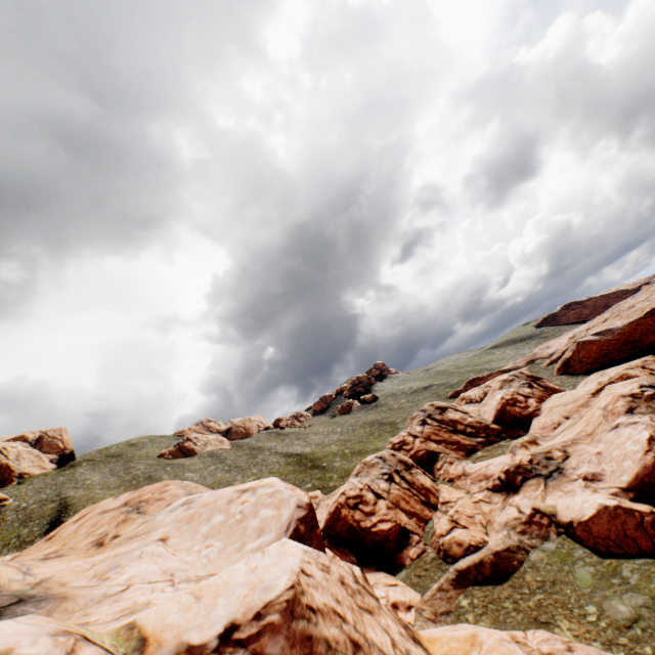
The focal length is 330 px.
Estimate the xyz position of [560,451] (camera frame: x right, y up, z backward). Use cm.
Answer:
(2337, -1248, -3288)

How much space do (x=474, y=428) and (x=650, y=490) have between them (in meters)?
24.4

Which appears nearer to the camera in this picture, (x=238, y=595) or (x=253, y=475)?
(x=238, y=595)

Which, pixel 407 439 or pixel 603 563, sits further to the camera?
pixel 407 439

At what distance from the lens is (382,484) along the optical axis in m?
35.9

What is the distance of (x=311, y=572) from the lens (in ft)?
33.1

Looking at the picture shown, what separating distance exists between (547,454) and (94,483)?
271 feet

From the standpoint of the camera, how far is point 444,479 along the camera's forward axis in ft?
135

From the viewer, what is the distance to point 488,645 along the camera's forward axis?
1365cm

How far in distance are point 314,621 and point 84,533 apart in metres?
17.1

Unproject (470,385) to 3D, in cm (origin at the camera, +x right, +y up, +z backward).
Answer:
(3264, -1322, -7488)

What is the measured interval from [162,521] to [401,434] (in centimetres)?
3996

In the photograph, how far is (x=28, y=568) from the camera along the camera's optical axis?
13398mm

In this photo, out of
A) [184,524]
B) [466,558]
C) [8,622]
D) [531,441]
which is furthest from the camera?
[531,441]

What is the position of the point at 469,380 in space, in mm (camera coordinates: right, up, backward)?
(32677, -12151, -75500)

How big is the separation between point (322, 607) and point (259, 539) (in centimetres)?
627

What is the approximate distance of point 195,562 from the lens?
13875mm

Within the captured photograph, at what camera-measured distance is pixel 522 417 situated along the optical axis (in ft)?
156

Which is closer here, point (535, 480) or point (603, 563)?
point (603, 563)

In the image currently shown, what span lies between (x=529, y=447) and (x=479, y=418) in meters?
14.2

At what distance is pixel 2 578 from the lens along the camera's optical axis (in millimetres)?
12094

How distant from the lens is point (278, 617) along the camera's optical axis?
8148 mm

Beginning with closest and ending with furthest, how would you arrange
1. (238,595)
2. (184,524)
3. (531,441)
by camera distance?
1. (238,595)
2. (184,524)
3. (531,441)
